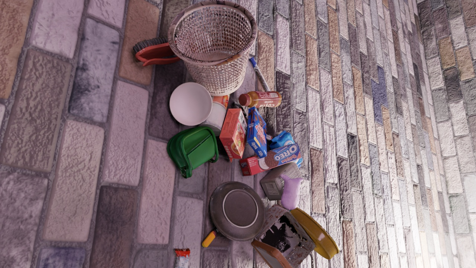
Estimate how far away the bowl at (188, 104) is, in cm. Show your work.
Edge pixels: (190, 82), (190, 126)
Physical size parallel to the image plane ~ 12.3 cm
Apparent size = 126 - 82 = 44 px
Focal length ~ 340 px
Distance from the camera = focal length * physical size / apparent size = 340 * 12.3 / 44 = 95.0 cm
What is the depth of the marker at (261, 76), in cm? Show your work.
Edge pixels: (251, 57), (268, 91)
Physical size parallel to the image plane ~ 13.7 cm
Apparent size = sqrt((268 - 251)**2 + (91 - 57)**2) = 38 px
Distance from the camera = focal length * physical size / apparent size = 340 * 13.7 / 38 = 122.6 cm
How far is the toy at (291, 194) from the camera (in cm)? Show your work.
Edge pixels: (289, 176), (289, 210)
Physical size parallel to the image plane ~ 10.4 cm
Apparent size = 210 - 176 = 34 px
Distance from the camera = focal length * physical size / apparent size = 340 * 10.4 / 34 = 104.0 cm
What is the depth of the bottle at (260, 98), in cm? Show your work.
Edge pixels: (238, 99), (281, 99)
Physical size parallel to the image plane ~ 14.8 cm
Apparent size = 281 - 238 = 43 px
Distance from the camera = focal length * physical size / apparent size = 340 * 14.8 / 43 = 117.0 cm
